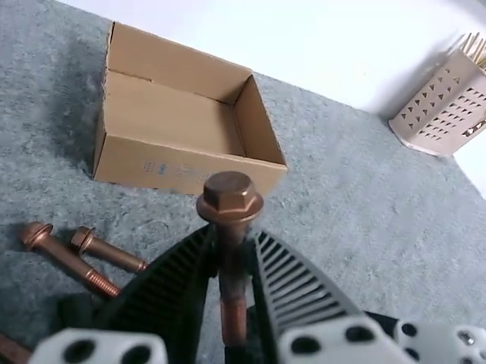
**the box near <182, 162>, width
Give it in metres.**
0.158

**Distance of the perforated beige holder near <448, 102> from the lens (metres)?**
0.555

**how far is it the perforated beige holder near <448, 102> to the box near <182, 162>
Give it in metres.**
0.491

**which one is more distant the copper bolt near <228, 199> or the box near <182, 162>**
box

